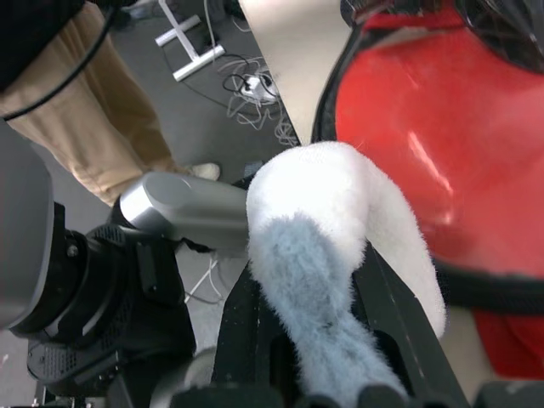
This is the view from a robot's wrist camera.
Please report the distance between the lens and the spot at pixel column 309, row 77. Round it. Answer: I'd estimate 23 cm.
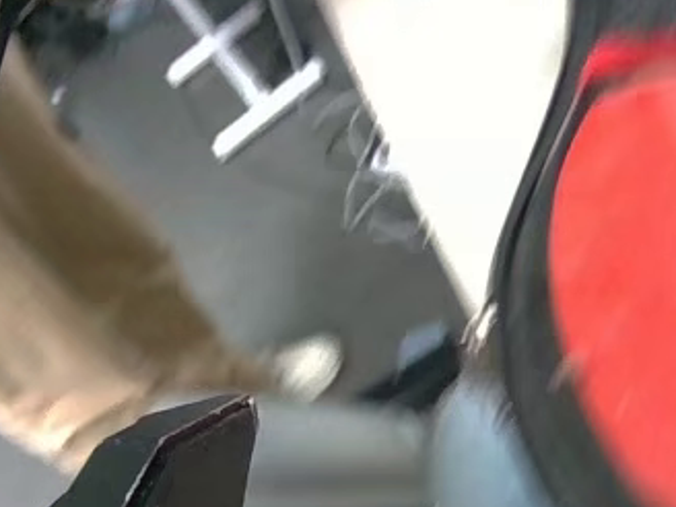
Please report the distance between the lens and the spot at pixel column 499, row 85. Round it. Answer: I'd estimate 26 cm.
